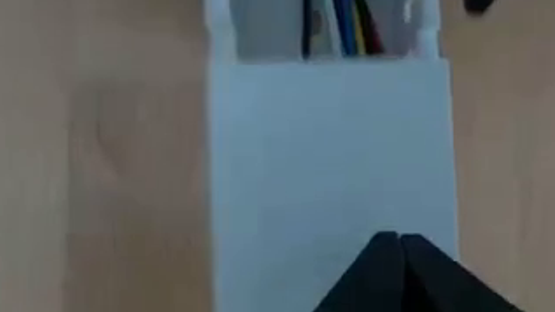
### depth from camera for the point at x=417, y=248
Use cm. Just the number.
9.3

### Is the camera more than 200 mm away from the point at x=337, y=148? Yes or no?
No

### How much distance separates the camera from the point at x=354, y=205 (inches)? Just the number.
4.8

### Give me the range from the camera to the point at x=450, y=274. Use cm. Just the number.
8.1

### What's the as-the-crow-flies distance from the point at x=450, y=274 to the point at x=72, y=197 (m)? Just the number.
0.122

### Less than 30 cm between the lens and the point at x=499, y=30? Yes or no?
Yes

